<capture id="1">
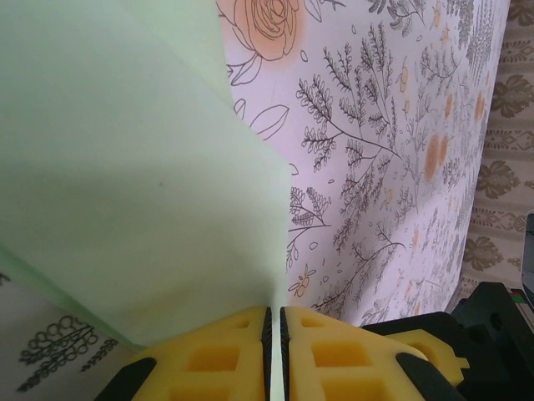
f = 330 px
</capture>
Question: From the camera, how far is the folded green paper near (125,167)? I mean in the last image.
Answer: Seen from the camera, the folded green paper near (125,167) lies at a depth of 6.1 centimetres.

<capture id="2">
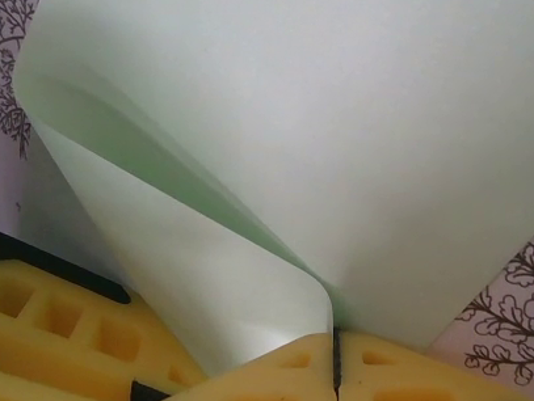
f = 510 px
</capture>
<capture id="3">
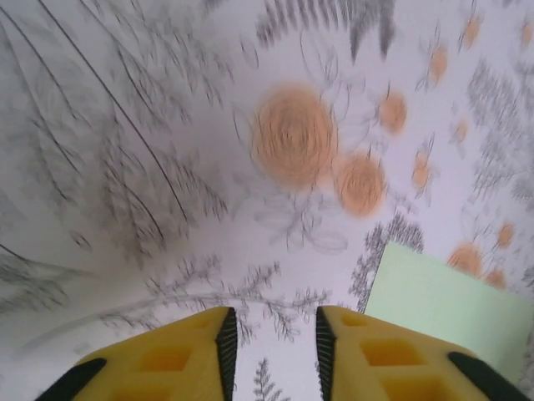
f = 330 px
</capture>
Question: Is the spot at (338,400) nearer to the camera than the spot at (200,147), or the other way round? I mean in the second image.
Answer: Comparing the spot at (200,147) with the spot at (338,400), the nearer to the camera is the spot at (338,400).

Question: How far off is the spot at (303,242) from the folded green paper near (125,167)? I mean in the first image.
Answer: The actual distance between the folded green paper near (125,167) and the spot at (303,242) is close to 7.9 centimetres.

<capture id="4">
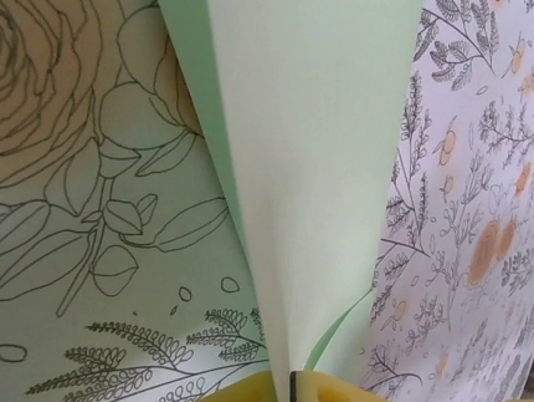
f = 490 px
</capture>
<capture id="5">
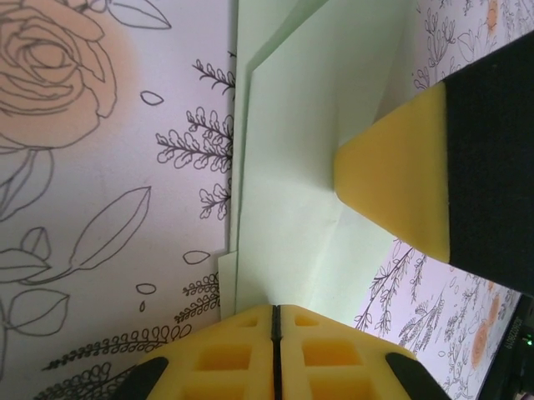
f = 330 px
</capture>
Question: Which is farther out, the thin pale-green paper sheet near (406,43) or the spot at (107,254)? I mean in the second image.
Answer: Of the thin pale-green paper sheet near (406,43) and the spot at (107,254), the one farther from the camera is the spot at (107,254).

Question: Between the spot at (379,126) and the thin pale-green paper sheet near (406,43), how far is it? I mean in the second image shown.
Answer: Straight-line distance, the thin pale-green paper sheet near (406,43) to the spot at (379,126): 1.3 centimetres.

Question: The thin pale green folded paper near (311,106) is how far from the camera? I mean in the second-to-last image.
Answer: The distance between the camera and the thin pale green folded paper near (311,106) comes out to 11.2 centimetres.

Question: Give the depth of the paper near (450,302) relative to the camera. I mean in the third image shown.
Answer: In camera coordinates, the paper near (450,302) has a depth of 19.8 centimetres.

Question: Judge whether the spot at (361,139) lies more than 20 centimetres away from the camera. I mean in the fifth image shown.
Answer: no

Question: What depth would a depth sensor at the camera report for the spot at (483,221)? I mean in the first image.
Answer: Looking through the camera, the spot at (483,221) is about 58.5 centimetres away.

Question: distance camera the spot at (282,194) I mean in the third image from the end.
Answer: The spot at (282,194) has a depth from the camera of 13.0 centimetres.

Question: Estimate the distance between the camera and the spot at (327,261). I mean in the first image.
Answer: From where the picture was taken, the spot at (327,261) is about 14.6 centimetres away.

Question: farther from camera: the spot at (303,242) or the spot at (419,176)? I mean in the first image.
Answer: Between the spot at (419,176) and the spot at (303,242), the one that lies farther from the camera is the spot at (419,176).

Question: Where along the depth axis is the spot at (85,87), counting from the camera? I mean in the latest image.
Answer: Relative to the camera, the spot at (85,87) sits at a depth of 5.8 centimetres.

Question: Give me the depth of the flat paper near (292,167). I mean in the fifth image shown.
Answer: The flat paper near (292,167) sits 9.6 centimetres from the camera.

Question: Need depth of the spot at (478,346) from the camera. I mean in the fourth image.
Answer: The spot at (478,346) lies at roughly 31.9 centimetres from the camera.

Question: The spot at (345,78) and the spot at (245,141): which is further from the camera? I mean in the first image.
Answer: Out of the spot at (345,78) and the spot at (245,141), the one further from the camera is the spot at (345,78).

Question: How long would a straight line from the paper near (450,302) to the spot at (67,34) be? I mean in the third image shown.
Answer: Taking depth into account, the paper near (450,302) and the spot at (67,34) are 22.7 centimetres apart.

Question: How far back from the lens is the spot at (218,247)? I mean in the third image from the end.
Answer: The distance from the camera to the spot at (218,247) is 11.9 centimetres.

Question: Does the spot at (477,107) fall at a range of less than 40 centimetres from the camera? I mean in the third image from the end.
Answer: yes

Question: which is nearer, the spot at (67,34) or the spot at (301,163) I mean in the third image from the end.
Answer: Between the spot at (67,34) and the spot at (301,163), the one closer to the camera is the spot at (67,34).

